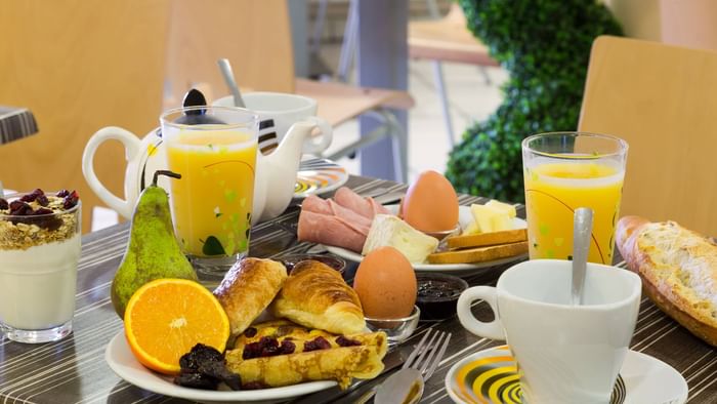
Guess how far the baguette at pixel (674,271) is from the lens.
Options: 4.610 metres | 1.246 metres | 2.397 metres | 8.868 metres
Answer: 1.246 metres
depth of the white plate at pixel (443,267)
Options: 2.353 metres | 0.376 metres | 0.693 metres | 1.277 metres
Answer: 1.277 metres
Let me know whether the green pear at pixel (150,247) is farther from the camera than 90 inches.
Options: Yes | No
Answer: No
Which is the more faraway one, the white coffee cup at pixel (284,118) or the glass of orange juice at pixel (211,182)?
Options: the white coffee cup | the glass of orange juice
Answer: the white coffee cup
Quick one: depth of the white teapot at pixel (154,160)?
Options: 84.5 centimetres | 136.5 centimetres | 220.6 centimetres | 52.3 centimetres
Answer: 136.5 centimetres
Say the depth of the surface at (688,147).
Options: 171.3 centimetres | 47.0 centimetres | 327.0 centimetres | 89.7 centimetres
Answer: 171.3 centimetres
